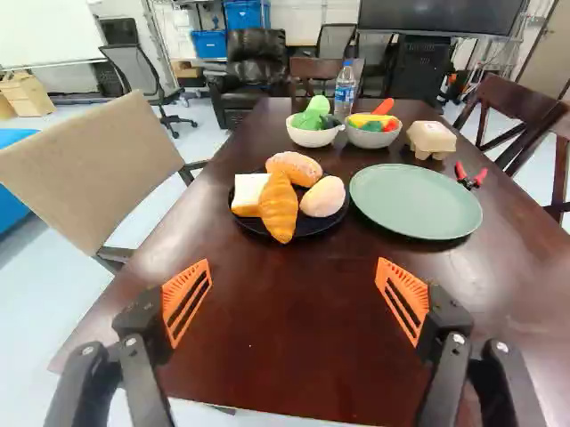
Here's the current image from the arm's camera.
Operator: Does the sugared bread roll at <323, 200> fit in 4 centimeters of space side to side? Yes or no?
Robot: no
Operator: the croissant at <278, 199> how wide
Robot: about 6.4 centimeters
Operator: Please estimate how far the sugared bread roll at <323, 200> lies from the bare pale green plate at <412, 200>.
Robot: about 21.0 centimeters
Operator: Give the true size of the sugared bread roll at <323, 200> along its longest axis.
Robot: about 9.7 centimeters
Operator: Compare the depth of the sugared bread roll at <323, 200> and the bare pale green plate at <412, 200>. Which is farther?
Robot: the bare pale green plate
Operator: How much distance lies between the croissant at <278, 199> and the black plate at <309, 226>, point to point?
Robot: about 8.2 centimeters
